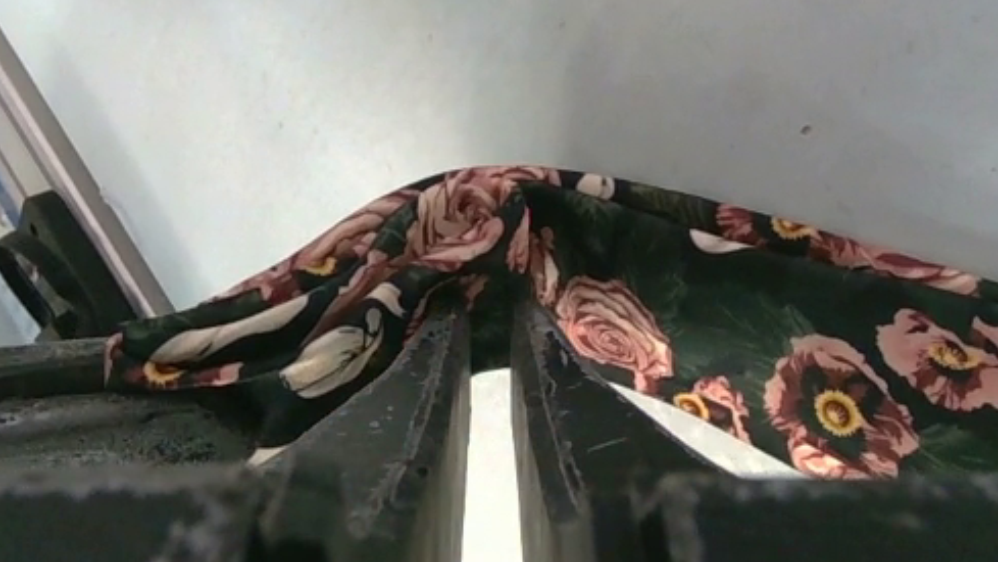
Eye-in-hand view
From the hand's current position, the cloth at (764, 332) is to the right.
